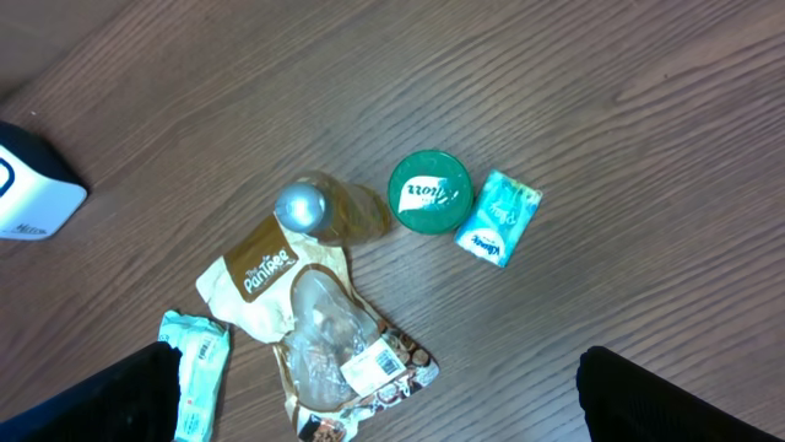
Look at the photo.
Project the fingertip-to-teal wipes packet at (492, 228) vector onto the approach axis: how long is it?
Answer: The teal wipes packet at (492, 228) is 0.245 m ahead.
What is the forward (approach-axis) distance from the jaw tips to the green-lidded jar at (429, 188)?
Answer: Approx. 0.210 m.
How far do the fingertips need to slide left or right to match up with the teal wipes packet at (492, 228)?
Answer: About 0.090 m right, I think.
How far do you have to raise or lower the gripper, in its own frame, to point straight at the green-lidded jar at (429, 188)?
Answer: The up/down move of the end effector in its own frame that lines it up with the green-lidded jar at (429, 188) is 0.032 m down.
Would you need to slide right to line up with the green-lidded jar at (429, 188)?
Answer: yes
